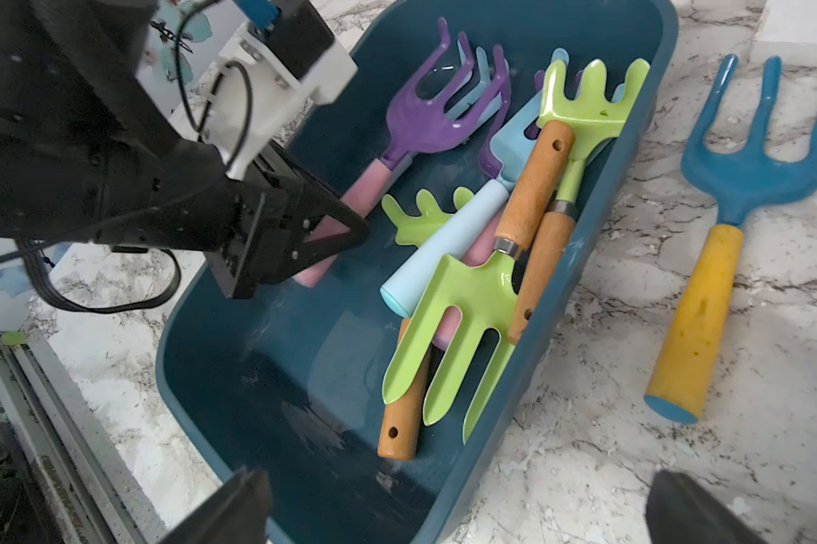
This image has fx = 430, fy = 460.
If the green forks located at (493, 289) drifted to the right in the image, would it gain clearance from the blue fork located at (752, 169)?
no
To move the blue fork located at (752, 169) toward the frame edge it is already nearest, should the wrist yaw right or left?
left
